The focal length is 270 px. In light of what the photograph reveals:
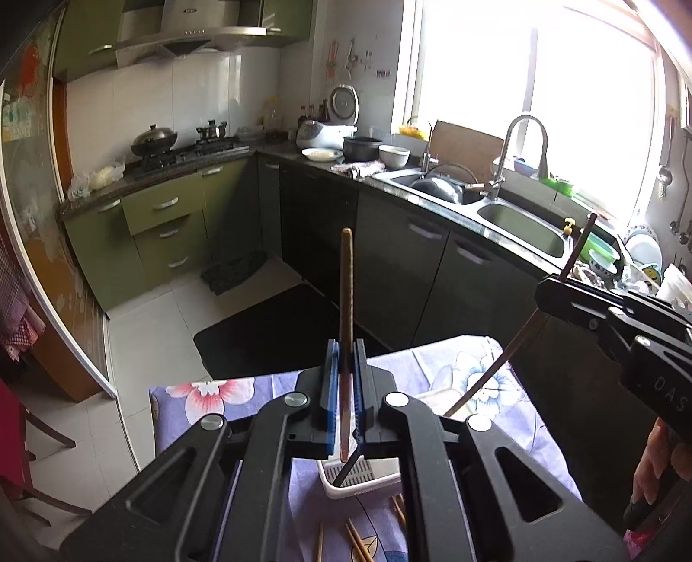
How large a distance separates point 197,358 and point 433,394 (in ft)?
4.298

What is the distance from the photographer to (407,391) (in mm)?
391

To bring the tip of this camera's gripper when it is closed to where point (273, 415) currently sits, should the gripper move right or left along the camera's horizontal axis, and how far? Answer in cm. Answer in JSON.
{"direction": "left", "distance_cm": 2.1}

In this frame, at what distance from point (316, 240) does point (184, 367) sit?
3.173 ft

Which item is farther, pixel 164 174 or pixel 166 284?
pixel 166 284

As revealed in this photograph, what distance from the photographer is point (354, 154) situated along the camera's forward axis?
118.4 centimetres

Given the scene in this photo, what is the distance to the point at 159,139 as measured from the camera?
1111 millimetres

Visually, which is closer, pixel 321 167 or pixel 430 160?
pixel 321 167

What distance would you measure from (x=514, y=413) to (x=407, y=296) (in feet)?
2.328

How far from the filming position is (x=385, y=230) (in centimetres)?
98.1

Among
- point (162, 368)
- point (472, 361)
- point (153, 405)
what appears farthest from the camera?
point (162, 368)

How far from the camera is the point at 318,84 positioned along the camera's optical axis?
1510 mm

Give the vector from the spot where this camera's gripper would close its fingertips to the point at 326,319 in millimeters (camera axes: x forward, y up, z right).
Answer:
(1337, -168, -93)

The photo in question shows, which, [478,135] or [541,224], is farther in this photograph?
[478,135]

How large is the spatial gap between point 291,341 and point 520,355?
1057 mm

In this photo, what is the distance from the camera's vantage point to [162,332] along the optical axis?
1283 mm

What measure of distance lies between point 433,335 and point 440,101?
1268 mm

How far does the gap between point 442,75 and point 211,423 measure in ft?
5.578

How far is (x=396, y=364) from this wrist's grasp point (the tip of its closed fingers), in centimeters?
33.1

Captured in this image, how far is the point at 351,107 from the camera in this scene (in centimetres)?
130.0

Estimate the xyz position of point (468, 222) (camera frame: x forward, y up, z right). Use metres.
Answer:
(0.743, 0.187, 0.384)

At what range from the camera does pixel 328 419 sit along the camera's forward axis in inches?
2.94

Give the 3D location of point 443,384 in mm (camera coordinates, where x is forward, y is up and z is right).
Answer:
(403, -170, 167)

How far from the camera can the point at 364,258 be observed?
3.758 feet

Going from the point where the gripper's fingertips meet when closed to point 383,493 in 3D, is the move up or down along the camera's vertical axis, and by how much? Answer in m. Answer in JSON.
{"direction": "down", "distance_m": 0.237}

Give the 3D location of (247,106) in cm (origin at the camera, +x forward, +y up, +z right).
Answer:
(169.4, 141.8, -77.0)

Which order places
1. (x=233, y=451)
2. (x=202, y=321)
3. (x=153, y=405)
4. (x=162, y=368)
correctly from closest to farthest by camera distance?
(x=233, y=451) < (x=153, y=405) < (x=162, y=368) < (x=202, y=321)
